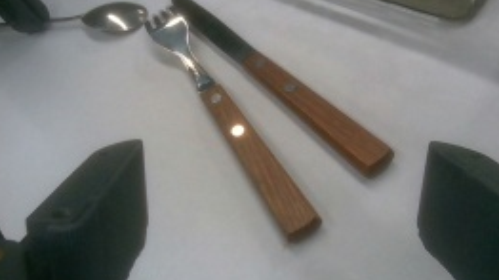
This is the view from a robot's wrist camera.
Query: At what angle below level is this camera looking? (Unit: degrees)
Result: 53 deg.
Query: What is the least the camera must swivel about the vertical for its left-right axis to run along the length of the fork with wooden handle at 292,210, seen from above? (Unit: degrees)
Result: 60 deg.
